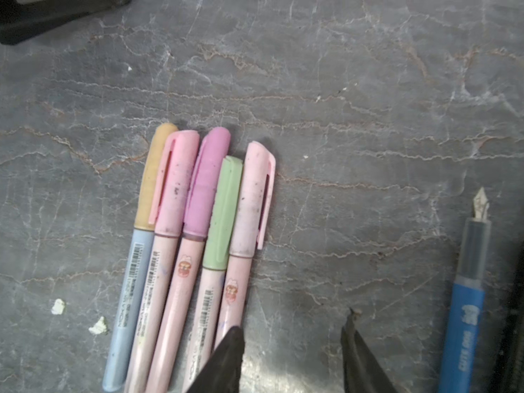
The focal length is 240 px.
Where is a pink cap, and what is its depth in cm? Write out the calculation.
Position in the image: (216, 142)
Edges: (192, 234), (219, 127)
Size in the image = sqrt((219 - 192)^2 + (234 - 127)^2) = 110 px
Real size ≈ 5.8 cm
Distance = focal length * real size / size in the image = 240 * 5.8 / 110 = 12.7 cm
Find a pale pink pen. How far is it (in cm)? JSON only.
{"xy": [180, 149], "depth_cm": 13.5}
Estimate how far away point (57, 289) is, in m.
0.146
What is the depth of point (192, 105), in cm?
15.3
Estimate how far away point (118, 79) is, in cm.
16.3
